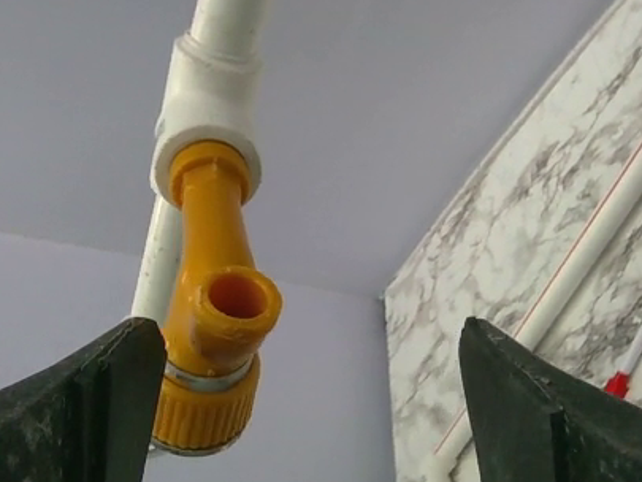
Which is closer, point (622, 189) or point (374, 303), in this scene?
point (622, 189)

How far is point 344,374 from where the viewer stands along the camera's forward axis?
97.7 centimetres

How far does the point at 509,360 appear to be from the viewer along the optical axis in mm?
110

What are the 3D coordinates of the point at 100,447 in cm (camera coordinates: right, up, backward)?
(-3.9, -3.7, -11.0)

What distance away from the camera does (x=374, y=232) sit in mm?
932

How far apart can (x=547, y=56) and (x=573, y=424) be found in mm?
676

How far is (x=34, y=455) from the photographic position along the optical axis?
8.8cm

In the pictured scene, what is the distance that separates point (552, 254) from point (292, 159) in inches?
13.76

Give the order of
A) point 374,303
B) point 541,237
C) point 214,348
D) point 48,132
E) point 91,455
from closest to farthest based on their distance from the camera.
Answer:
point 91,455, point 214,348, point 541,237, point 48,132, point 374,303

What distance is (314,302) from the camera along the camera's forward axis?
1038 millimetres

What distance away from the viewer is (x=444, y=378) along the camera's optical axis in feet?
2.543

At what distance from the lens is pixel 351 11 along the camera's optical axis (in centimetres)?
63.9

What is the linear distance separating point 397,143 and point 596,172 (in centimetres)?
26.8

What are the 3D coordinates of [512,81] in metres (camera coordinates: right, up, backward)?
(0.220, 0.182, -0.711)

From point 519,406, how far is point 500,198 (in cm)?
67.3

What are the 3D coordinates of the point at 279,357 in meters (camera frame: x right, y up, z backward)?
(-0.063, -0.179, -0.955)

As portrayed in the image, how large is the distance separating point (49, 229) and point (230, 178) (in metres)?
0.802

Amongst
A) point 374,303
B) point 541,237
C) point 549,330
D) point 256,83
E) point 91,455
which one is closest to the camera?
point 91,455

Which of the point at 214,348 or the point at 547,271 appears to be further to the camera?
the point at 547,271

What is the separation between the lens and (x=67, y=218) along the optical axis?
89.8 cm

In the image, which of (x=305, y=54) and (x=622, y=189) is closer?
(x=622, y=189)

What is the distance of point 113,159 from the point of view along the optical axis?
31.65 inches

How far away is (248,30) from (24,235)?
2.682 ft
